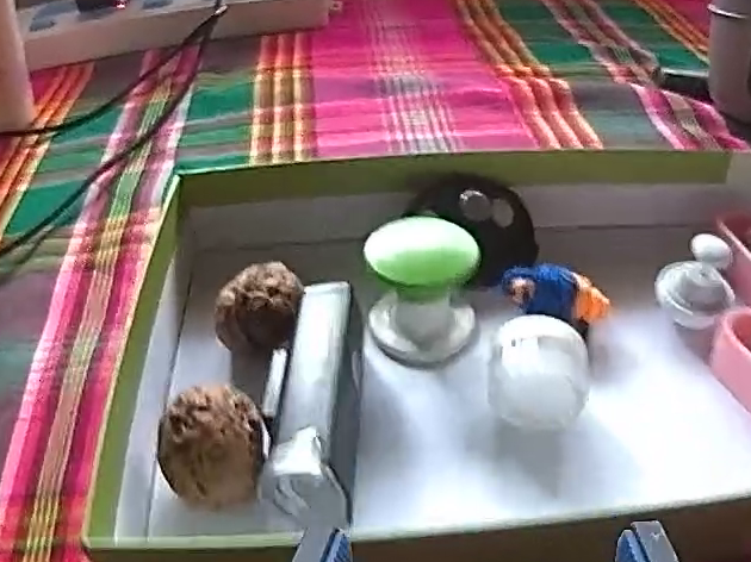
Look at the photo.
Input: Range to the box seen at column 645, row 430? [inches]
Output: about 8.2 in
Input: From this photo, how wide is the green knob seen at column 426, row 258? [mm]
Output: about 32 mm
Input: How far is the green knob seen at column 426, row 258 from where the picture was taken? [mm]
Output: about 208 mm
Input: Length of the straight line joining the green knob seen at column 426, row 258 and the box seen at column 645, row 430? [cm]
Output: about 8.0 cm
